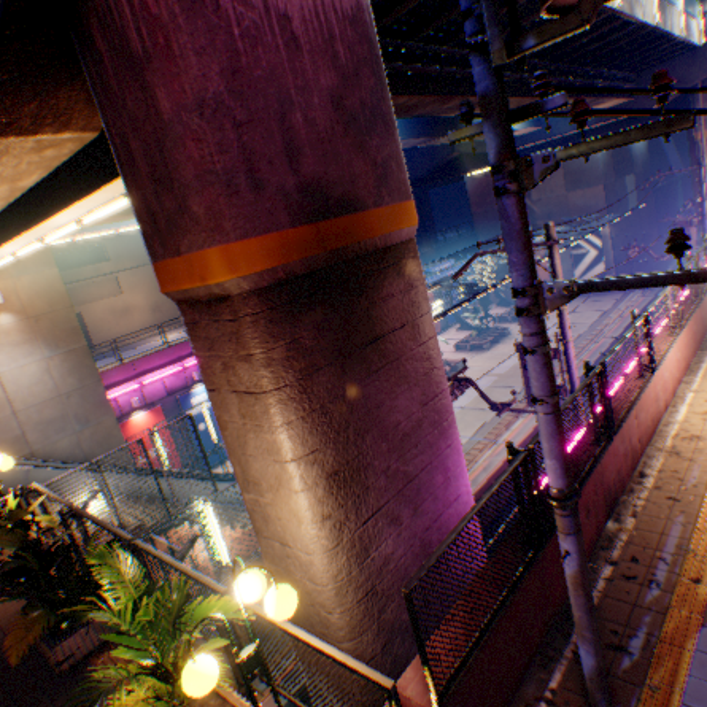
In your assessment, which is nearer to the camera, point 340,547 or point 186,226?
point 186,226

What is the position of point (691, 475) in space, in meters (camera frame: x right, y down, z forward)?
(5.31, 1.90, 7.77)

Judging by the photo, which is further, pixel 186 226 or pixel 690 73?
pixel 690 73

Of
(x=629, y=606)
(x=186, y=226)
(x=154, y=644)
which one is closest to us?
(x=186, y=226)

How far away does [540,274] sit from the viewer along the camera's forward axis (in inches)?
1763

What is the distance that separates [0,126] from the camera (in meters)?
6.14

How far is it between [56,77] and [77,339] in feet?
52.6

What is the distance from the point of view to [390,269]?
6.43 meters

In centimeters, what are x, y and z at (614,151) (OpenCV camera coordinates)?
(2236, -1734, 4193)

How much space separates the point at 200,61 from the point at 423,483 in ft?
18.0

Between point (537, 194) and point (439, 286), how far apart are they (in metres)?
23.7

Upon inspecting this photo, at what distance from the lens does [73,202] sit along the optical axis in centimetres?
857

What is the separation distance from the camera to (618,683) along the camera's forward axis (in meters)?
5.09

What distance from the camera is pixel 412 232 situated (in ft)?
22.1

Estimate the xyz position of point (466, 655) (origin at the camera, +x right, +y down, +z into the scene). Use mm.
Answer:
(1012, 2671, 4558)

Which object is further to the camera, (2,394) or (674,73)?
(674,73)

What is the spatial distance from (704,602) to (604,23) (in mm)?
18970

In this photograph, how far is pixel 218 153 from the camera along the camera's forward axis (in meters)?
4.68

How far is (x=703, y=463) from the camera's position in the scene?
799 cm

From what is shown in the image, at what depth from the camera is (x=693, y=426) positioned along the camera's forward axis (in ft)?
29.7

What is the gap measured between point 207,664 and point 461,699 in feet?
7.31

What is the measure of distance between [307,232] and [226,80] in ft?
5.20

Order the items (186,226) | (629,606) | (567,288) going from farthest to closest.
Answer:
1. (629,606)
2. (186,226)
3. (567,288)
